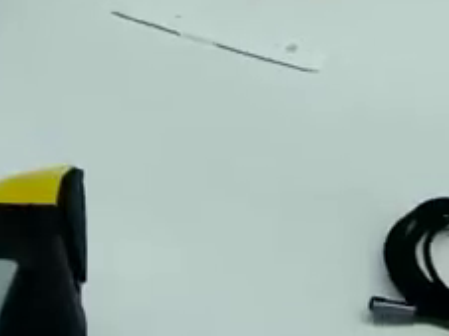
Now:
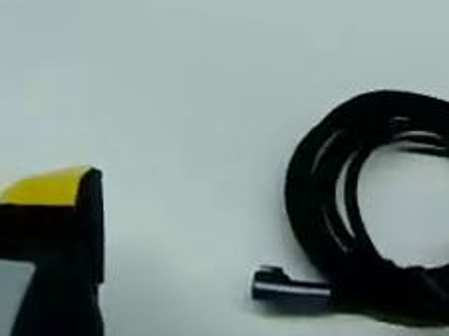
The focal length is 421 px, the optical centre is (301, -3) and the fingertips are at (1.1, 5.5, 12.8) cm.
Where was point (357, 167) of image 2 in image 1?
[429, 241]
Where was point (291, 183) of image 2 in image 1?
[388, 250]
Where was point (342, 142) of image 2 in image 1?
[419, 227]
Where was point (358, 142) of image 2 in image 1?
[427, 227]
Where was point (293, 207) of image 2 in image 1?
[390, 263]
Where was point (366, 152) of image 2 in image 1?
[433, 233]
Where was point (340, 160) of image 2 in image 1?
[418, 236]
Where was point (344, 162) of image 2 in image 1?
[420, 237]
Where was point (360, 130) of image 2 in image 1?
[428, 221]
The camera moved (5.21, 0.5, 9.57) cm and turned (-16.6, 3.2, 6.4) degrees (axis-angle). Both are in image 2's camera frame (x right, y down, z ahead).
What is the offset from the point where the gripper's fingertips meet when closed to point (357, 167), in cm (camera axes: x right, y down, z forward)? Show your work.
Match in image 1: (429, 241)
Lens distortion: too large to triangulate
Depth by eye ≈ 14.7 cm
Right of the camera ≈ 2.1 cm
Down from the camera ≈ 6.3 cm
From the fingertips = (right, down, depth) - fingertips = (2.1, 6.3, 14.7) - (1.1, 5.5, 12.8) = (1.0, 0.8, 1.9) cm
Would closing now pinch that exact spot? no
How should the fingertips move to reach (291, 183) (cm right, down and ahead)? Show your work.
Match in image 1: (388, 250)
Lens distortion: too large to triangulate
Depth by eye ≈ 14.1 cm
Right of the camera ≈ -0.4 cm
Down from the camera ≈ 6.7 cm
From the fingertips = (right, down, depth) - fingertips = (-0.4, 6.7, 14.1) - (1.1, 5.5, 12.8) = (-1.5, 1.2, 1.3) cm
Would closing now pinch that exact spot? maybe
